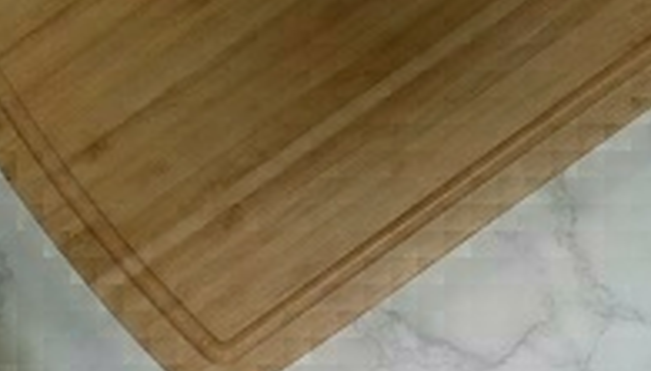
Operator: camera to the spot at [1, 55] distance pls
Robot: Approximately 45.3 cm.
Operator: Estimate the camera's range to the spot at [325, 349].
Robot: The depth is 45.0 cm.
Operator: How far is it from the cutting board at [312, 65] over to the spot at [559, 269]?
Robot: About 13.8 cm.
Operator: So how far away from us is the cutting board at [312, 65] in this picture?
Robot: Looks like 44.0 cm.
